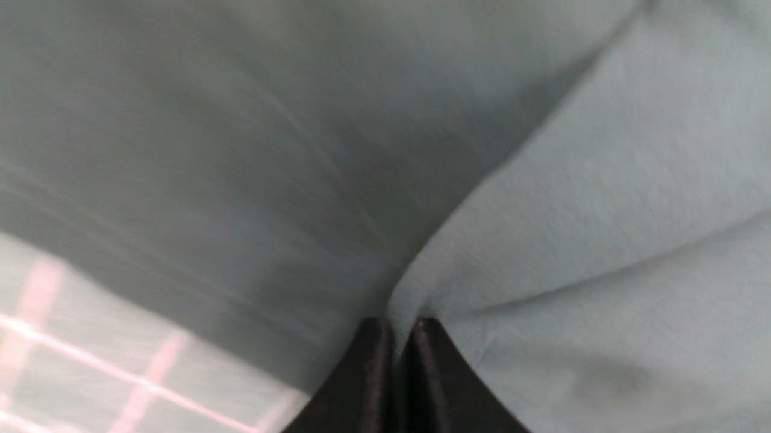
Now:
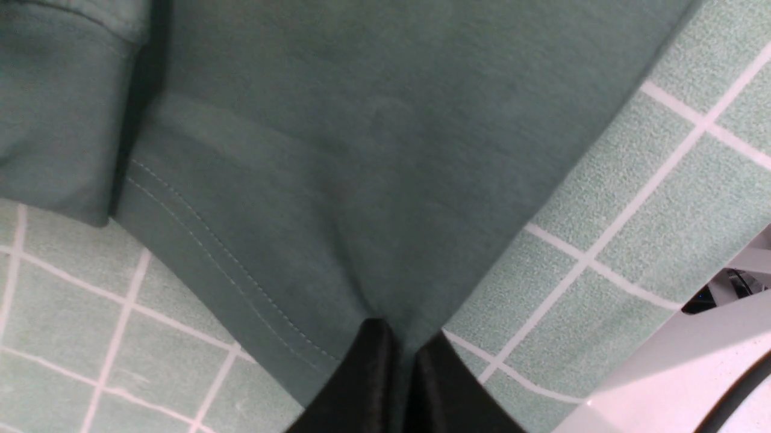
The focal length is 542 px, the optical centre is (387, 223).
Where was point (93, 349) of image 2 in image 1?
out of view
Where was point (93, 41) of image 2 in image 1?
out of view
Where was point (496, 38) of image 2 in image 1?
out of view
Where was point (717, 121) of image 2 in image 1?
out of view
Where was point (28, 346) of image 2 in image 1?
out of view
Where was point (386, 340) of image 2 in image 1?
on the gripper
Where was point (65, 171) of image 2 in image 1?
out of view
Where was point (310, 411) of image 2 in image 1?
on the gripper
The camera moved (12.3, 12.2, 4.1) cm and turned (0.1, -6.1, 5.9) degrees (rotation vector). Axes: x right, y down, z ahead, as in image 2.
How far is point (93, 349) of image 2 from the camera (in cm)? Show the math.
In image 1: out of view, so can't triangulate
Depth by eye ≈ 20.1 cm
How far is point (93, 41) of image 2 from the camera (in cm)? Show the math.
In image 1: out of view, so can't triangulate
Depth by eye ≈ 12.3 cm
